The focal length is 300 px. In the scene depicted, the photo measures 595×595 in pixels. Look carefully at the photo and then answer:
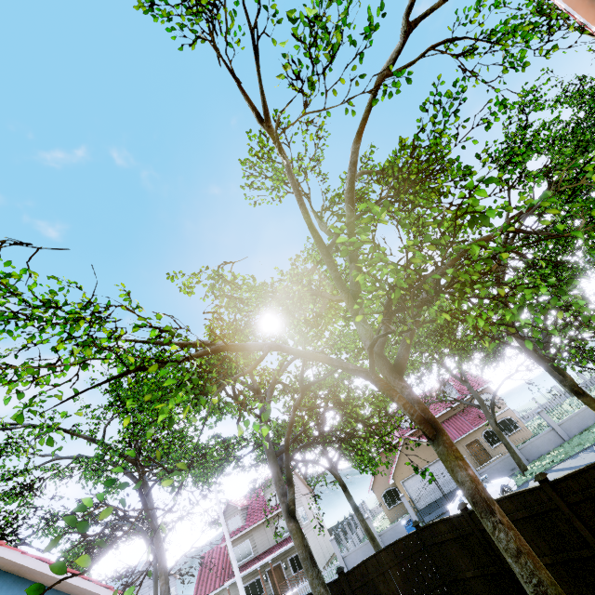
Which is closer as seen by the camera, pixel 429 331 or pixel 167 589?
pixel 429 331

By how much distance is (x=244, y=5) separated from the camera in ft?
16.6

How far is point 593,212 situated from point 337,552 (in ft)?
96.7

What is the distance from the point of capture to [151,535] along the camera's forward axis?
11.5 ft

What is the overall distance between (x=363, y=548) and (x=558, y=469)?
49.9 ft

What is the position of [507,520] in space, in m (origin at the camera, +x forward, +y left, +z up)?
(5.39, -3.80, -4.03)

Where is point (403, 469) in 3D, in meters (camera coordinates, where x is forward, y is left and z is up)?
(28.72, -10.19, -16.65)

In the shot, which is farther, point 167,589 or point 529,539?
point 167,589

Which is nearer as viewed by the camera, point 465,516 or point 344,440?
point 465,516

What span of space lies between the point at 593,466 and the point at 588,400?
8.08 meters

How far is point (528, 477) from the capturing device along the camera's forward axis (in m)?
19.9

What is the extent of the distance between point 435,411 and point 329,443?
1108 inches

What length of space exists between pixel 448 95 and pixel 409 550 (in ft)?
46.7

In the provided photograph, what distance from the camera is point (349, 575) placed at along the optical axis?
11.0 meters

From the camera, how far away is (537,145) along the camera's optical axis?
11352mm

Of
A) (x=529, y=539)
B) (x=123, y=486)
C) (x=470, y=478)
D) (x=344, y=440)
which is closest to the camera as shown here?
(x=123, y=486)

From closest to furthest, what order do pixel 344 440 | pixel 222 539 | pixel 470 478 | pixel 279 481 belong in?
pixel 470 478 → pixel 279 481 → pixel 344 440 → pixel 222 539

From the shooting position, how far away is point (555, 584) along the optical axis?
4812 mm

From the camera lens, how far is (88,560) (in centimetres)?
253

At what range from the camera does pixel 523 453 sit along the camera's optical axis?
23.5m

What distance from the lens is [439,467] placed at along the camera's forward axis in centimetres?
2809

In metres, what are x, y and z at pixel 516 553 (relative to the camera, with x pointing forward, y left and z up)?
(5.07, -3.73, -4.36)

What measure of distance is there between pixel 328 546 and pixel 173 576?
23.7 m
